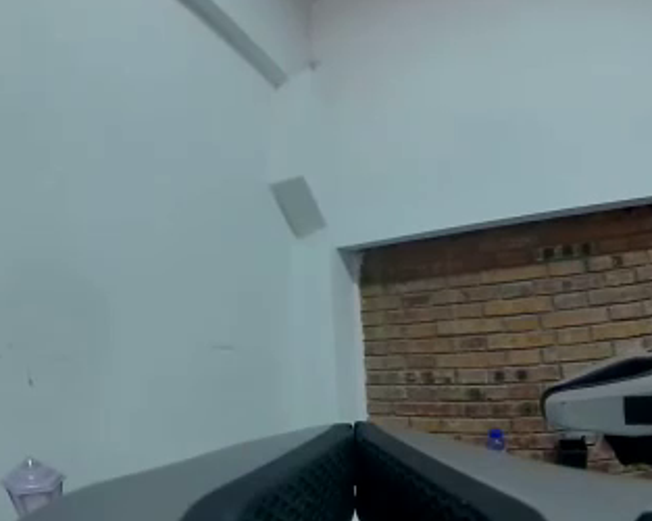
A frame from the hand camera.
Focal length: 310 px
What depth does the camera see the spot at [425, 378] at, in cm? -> 121.8 cm
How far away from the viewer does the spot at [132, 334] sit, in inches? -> 27.3 in
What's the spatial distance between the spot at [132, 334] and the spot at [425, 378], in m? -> 1.072 m
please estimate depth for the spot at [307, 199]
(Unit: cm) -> 125.1 cm
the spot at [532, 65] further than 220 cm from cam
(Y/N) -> N
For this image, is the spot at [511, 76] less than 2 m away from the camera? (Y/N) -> Y
